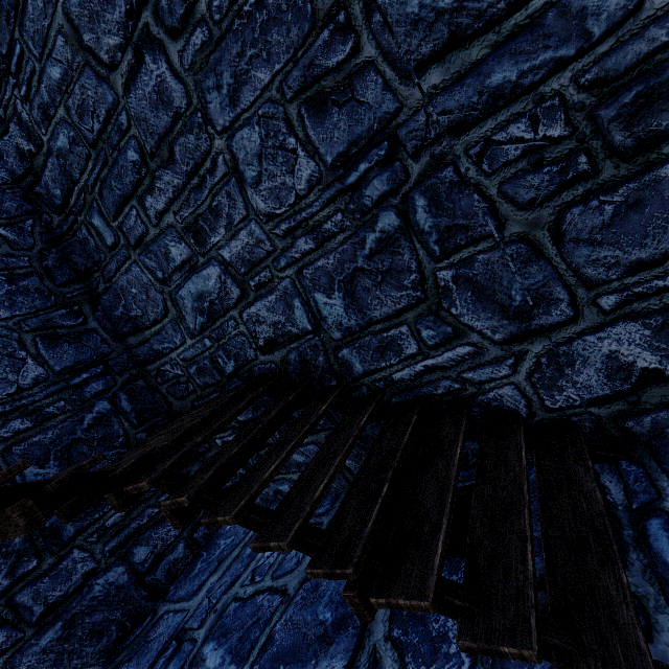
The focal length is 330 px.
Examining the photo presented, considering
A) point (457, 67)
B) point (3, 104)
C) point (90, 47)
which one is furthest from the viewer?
point (3, 104)

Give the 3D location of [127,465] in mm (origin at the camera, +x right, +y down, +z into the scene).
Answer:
(-1576, 997, 2541)

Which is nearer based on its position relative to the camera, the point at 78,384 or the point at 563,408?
the point at 563,408

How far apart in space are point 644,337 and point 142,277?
4946mm

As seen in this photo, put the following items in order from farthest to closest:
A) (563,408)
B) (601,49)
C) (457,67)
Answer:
1. (563,408)
2. (457,67)
3. (601,49)

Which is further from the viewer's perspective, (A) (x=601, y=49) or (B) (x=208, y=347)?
(B) (x=208, y=347)

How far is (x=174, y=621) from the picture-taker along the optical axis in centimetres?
348

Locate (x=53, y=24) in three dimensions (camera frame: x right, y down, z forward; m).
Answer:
(-2.85, -3.15, 3.40)

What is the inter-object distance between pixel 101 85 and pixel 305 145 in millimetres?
2458

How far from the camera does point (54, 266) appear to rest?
4.48 meters

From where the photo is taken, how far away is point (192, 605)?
11.7 ft

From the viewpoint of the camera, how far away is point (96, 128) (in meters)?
3.65

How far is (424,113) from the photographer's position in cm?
230

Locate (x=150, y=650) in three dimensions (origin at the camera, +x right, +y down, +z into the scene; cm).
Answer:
(-180, 309, 327)

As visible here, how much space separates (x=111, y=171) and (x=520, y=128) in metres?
4.10

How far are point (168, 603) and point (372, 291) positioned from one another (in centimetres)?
421

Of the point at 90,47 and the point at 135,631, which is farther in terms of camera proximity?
the point at 135,631

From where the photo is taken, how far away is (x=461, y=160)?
230cm

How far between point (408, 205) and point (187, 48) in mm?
2365

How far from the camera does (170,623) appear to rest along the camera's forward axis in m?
3.48

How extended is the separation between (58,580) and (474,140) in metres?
5.50

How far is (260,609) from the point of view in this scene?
2.97 meters

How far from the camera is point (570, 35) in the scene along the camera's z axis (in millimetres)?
1869
